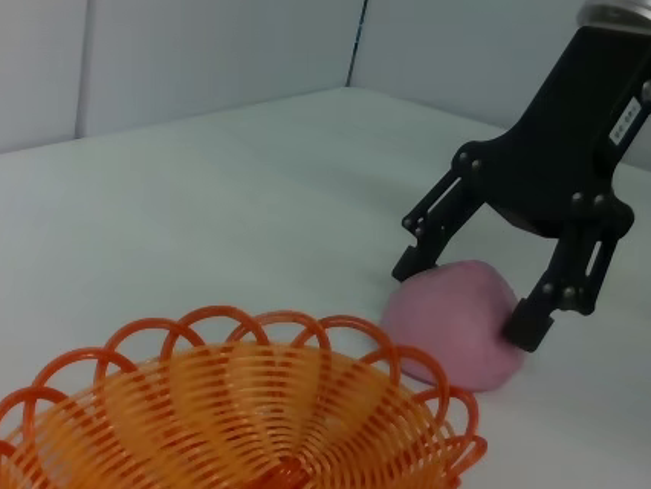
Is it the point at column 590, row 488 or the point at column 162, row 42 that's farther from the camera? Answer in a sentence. Checking the point at column 590, row 488 against the point at column 162, row 42, the farther from the camera turns out to be the point at column 162, row 42.
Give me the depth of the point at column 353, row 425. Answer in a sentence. In camera coordinates, the point at column 353, row 425 has a depth of 34cm.
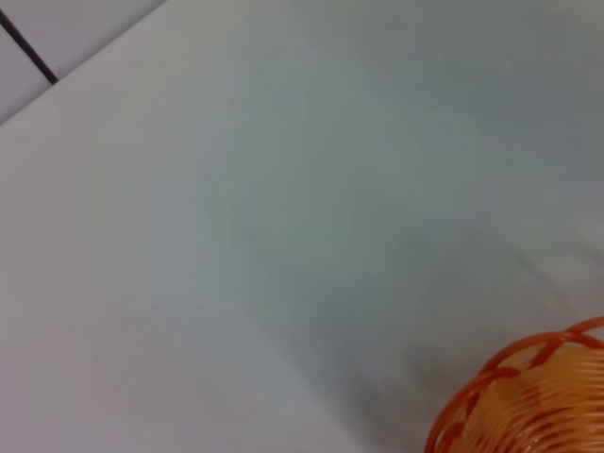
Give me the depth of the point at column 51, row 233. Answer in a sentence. In camera coordinates, the point at column 51, row 233 has a depth of 25cm.
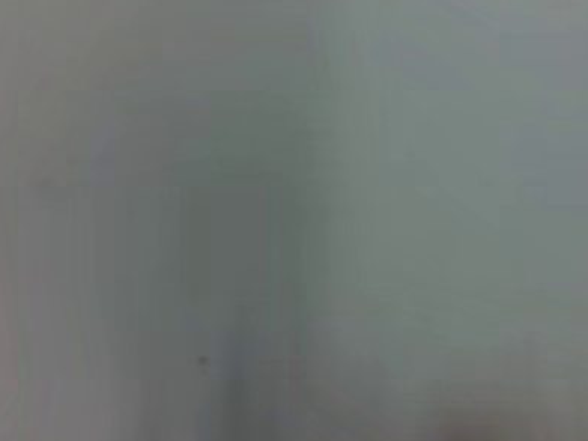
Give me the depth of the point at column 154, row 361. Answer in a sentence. In camera coordinates, the point at column 154, row 361 has a depth of 19cm.
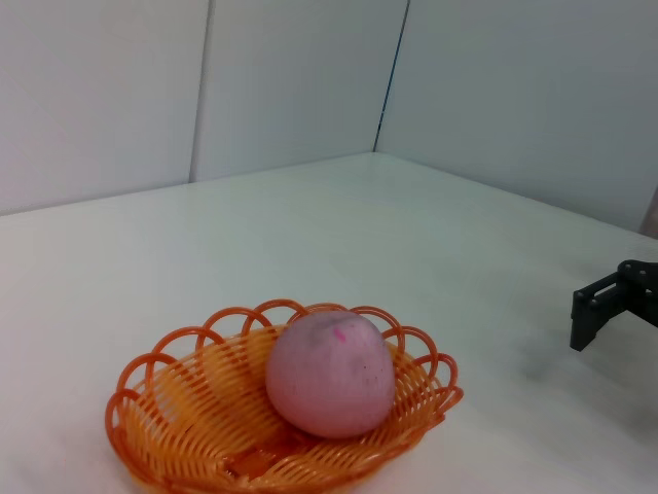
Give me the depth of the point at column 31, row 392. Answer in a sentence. In camera coordinates, the point at column 31, row 392 has a depth of 30cm.
